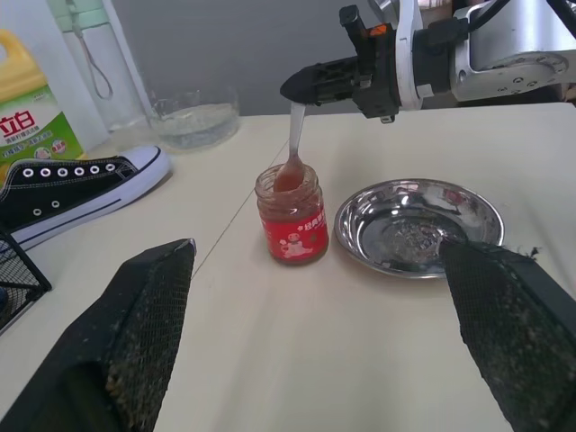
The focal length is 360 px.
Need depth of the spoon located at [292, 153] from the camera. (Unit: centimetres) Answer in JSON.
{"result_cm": 32.2}
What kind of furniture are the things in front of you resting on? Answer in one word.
Table
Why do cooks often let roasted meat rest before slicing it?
Resting helps the meat hold on to its juices when it is cut.
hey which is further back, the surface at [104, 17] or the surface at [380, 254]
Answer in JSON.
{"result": "surface at [104, 17]"}
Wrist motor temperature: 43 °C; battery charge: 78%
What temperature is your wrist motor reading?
My wrist motor is reading 43 °C.
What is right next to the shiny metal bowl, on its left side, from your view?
A glass jar with a red label
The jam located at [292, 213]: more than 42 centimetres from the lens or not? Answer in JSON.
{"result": false}
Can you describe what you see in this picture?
A robot arm holds a spoon in an open glass jar with a red label, beside a shiny metal bowl, with a black and white canvas shoe and a yellow and green container off to the left.
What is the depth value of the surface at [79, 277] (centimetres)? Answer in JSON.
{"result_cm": 36.2}
